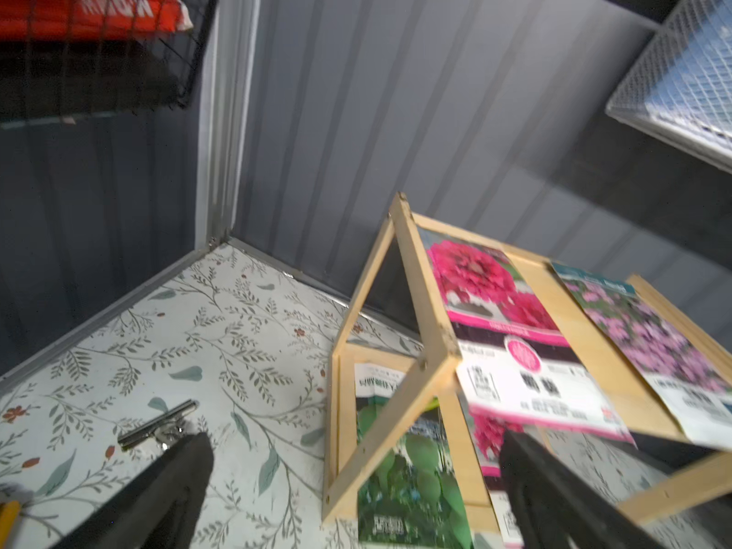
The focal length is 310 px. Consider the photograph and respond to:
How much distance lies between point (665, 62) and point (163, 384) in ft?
1.72

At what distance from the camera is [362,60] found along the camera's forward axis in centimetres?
37.2

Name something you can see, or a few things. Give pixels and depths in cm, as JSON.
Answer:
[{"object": "silver metal clip", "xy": [157, 425], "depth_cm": 27.6}]

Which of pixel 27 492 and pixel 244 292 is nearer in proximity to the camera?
pixel 27 492

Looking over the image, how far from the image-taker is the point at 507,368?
0.584ft

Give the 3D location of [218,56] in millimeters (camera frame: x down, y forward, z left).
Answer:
(-257, 379, 186)

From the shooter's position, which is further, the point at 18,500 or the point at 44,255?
the point at 44,255

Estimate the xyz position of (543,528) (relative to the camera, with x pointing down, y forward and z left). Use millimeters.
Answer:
(61, 81, -45)

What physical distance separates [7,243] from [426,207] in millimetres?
445

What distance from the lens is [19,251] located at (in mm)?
267

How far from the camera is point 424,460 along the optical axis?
1.085ft

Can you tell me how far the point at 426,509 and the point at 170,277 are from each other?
402 millimetres

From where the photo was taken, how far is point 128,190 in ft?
1.15

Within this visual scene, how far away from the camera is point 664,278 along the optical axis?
16.04 inches

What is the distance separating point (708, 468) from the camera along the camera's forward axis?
0.28m

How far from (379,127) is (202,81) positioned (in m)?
0.23

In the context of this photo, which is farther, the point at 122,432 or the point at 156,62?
the point at 122,432

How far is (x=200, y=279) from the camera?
0.43m
